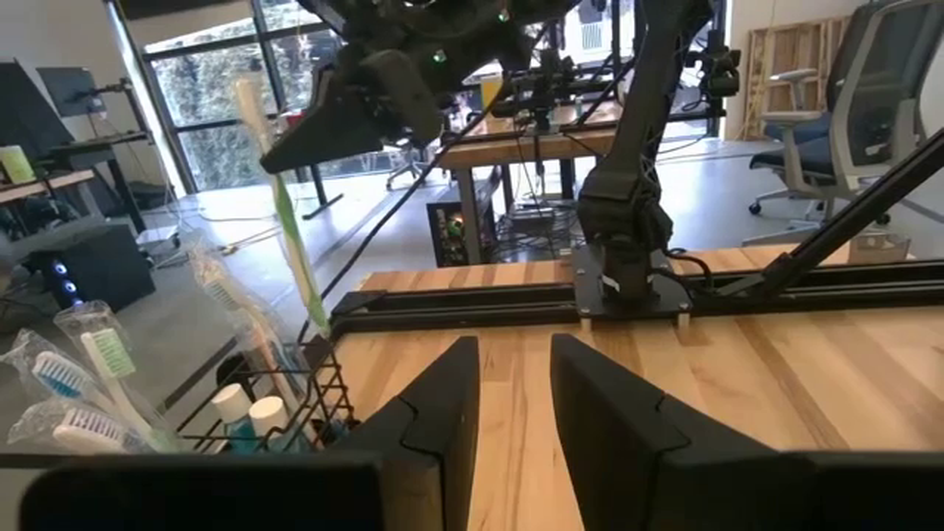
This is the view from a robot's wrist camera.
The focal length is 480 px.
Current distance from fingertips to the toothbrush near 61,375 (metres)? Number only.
0.277

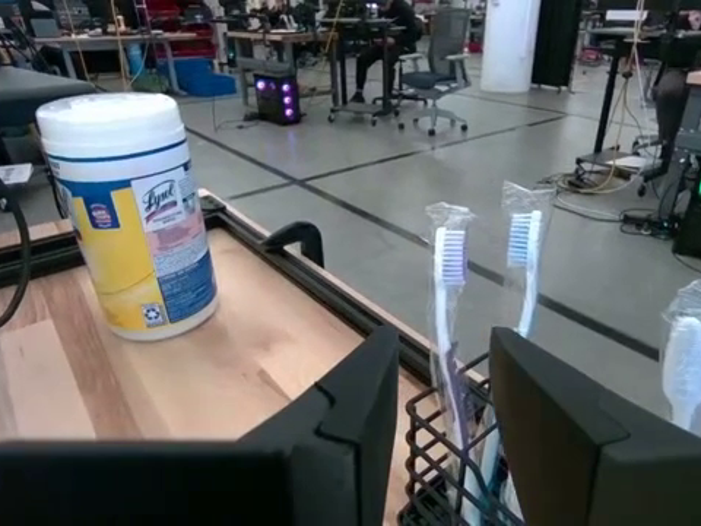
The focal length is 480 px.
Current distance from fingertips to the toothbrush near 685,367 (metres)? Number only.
0.121

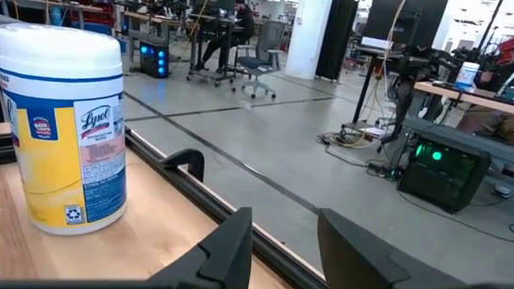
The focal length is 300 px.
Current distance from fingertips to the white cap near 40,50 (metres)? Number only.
0.272

